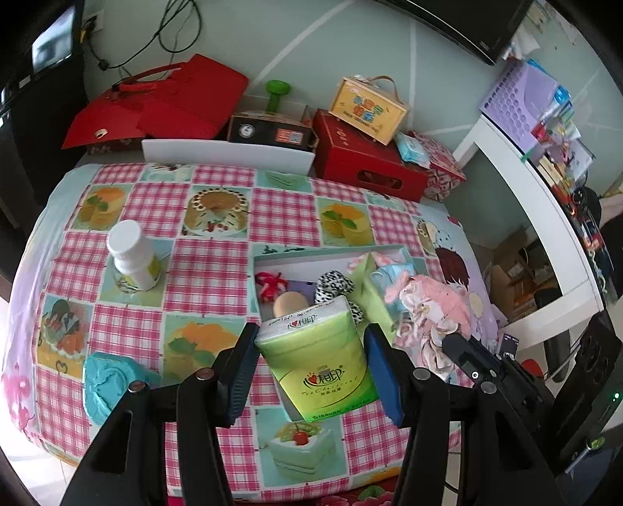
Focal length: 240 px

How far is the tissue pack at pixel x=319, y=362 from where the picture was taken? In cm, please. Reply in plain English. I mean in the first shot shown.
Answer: The photo places the tissue pack at pixel x=319, y=362 at a depth of 10.5 centimeters.
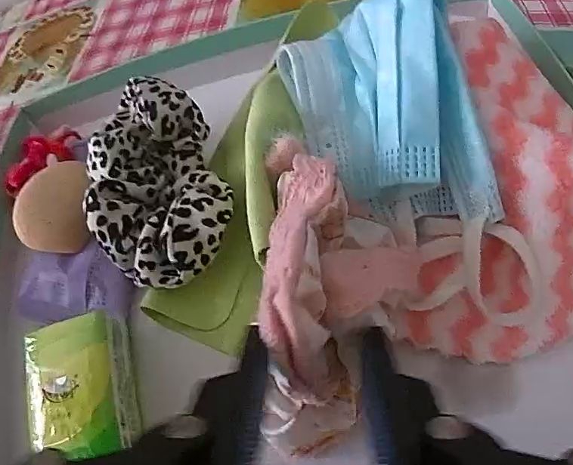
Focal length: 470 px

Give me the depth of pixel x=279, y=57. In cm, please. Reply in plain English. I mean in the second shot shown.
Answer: Pixel x=279, y=57 appears at a camera distance of 17.5 centimeters.
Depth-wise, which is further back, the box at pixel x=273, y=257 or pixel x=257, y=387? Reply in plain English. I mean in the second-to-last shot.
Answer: In terms of distance to the camera, between the box at pixel x=273, y=257 and pixel x=257, y=387 the larger belongs to the box at pixel x=273, y=257.
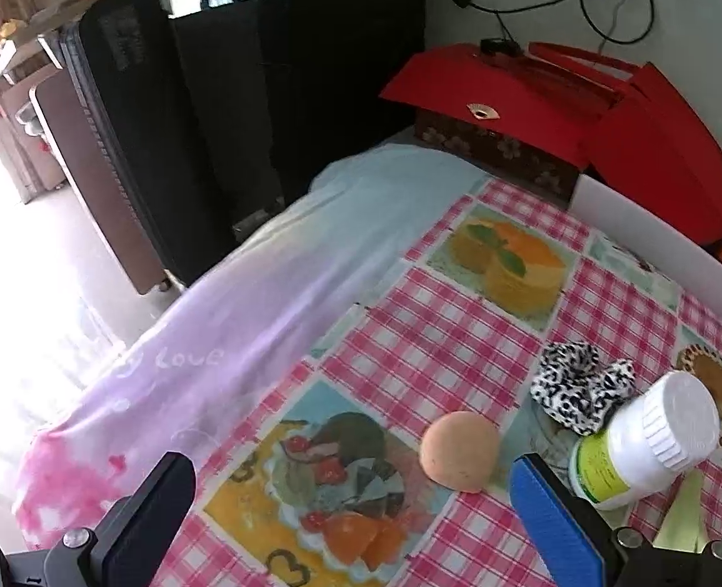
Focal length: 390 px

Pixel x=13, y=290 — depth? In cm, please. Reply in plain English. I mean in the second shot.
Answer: The camera sees pixel x=13, y=290 at a depth of 22.0 centimeters.
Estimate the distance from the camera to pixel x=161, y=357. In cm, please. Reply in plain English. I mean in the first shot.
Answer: The photo places pixel x=161, y=357 at a depth of 25.7 centimeters.
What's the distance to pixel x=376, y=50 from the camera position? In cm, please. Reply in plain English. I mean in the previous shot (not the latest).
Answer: The estimated depth of pixel x=376, y=50 from the camera is 15.3 centimeters.
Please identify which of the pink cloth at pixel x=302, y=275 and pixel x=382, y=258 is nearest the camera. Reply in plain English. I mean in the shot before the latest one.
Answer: Of the pink cloth at pixel x=302, y=275 and pixel x=382, y=258, the lower depth value goes to the pink cloth at pixel x=302, y=275.
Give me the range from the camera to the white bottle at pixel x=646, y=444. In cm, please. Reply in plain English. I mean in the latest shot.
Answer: The range from the camera to the white bottle at pixel x=646, y=444 is 14.2 centimeters.
